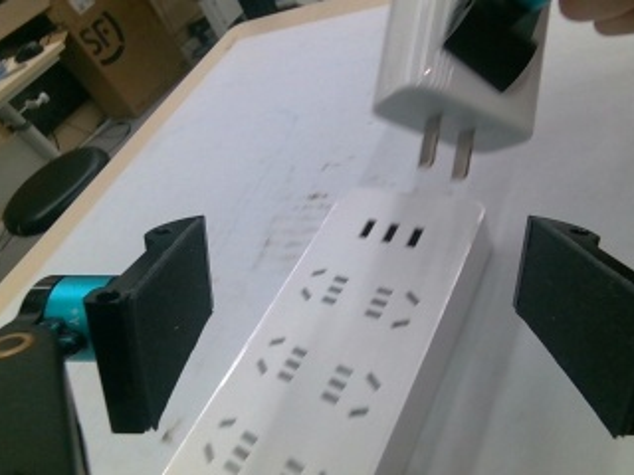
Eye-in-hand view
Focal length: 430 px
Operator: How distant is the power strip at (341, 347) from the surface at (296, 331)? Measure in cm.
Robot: 2.6
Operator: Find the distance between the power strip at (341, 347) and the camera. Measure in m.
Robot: 0.195
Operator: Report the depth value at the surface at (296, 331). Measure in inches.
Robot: 8.3
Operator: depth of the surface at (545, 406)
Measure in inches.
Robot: 6.9
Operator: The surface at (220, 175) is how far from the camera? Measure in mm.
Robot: 390
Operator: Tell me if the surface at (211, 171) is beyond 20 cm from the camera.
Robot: Yes.
